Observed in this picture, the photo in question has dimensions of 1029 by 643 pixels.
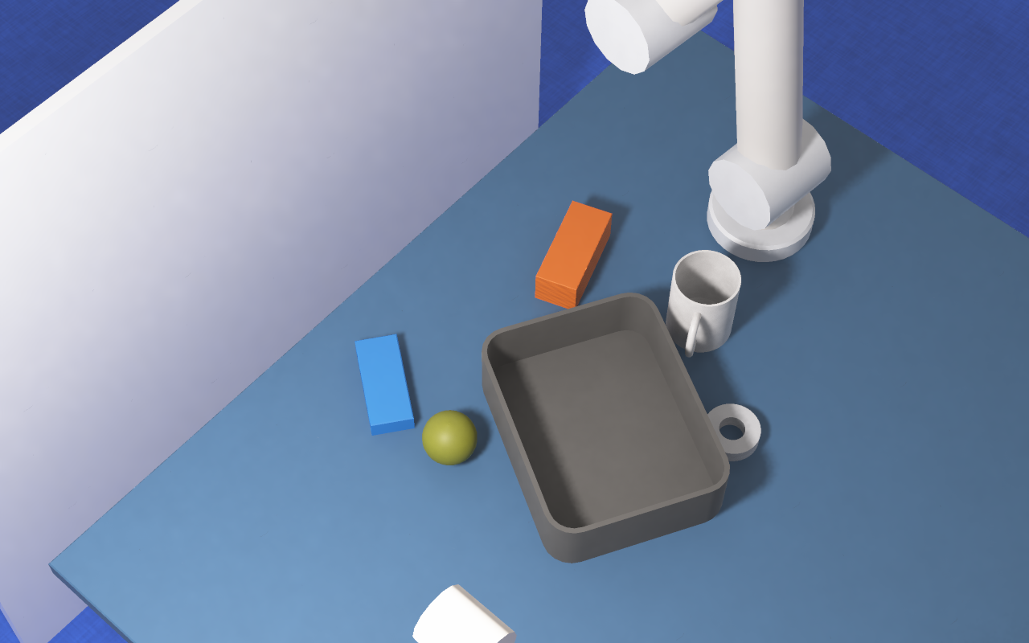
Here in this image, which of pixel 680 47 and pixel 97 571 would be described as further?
pixel 680 47

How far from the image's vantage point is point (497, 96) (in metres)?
2.824

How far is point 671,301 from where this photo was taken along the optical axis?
216.4 centimetres

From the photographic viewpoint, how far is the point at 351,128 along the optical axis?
8.259ft

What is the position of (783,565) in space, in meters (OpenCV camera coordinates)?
(0.316, 0.287, 2.046)

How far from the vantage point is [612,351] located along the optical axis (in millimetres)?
2201

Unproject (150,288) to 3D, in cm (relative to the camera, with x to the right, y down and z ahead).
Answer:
(-49.0, -4.5, 234.6)

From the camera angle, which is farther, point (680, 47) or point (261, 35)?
point (680, 47)

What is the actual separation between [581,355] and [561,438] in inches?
4.82

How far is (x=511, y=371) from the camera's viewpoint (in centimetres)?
218.3

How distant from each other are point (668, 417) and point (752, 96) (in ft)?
1.330

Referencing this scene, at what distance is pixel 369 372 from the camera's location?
7.065 ft

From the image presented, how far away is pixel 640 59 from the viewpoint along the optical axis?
6.663 feet

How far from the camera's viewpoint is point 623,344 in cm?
220.7

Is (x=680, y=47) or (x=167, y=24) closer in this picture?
(x=167, y=24)

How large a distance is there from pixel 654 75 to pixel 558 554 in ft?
2.500

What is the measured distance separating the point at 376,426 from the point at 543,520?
0.249 metres
